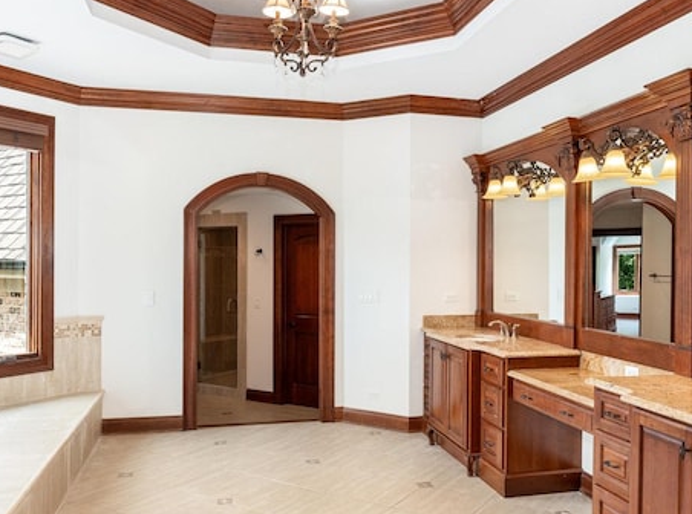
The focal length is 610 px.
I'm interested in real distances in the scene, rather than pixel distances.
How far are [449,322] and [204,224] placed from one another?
11.6 feet

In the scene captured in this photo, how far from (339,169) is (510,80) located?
174 cm

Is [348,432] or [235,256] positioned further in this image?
[235,256]

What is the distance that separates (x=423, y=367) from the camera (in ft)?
17.6

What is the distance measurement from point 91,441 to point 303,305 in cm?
260

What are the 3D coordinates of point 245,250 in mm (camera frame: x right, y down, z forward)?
(-1149, -80, 7083)

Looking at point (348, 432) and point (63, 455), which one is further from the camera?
point (348, 432)

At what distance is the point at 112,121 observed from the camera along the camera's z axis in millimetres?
5288

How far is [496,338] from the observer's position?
183 inches

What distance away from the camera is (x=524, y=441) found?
389cm

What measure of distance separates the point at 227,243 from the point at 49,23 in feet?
13.5

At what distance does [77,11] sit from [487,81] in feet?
9.83

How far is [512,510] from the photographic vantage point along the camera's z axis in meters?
3.69

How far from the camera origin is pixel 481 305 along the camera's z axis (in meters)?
5.40

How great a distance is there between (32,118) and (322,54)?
279 centimetres

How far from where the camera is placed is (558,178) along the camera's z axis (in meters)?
4.35

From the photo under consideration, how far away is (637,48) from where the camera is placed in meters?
3.52

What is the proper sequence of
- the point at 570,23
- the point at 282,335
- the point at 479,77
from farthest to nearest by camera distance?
the point at 282,335 → the point at 479,77 → the point at 570,23

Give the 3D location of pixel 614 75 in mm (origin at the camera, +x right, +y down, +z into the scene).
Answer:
(1673, -1130, 3725)

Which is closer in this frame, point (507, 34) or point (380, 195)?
point (507, 34)

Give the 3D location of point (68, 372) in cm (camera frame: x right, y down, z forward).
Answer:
(-227, 95, 512)

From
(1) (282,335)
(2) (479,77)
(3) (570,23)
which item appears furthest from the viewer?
(1) (282,335)

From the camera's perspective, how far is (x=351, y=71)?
4.70 metres
